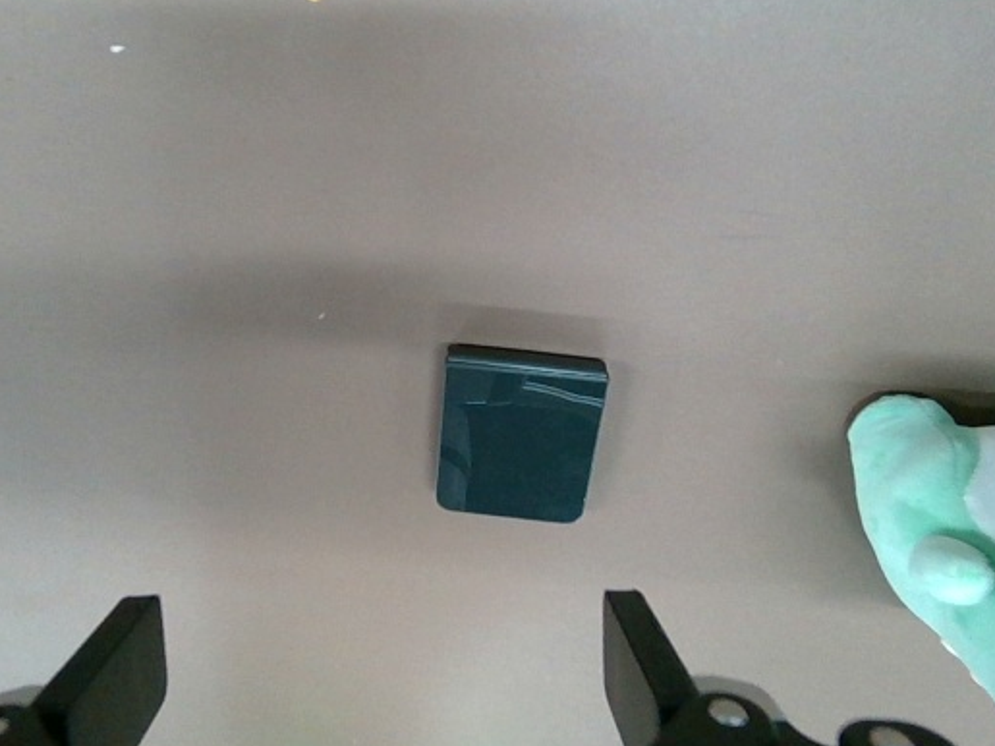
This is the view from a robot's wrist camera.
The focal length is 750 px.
Tell me the width of the small black phone in the real world.
a: 1.3 in
b: 2.8 in
=> b: 2.8 in
Between the small black phone and the green plush toy, what's closest to the camera?
a: the green plush toy
b: the small black phone
=> a: the green plush toy
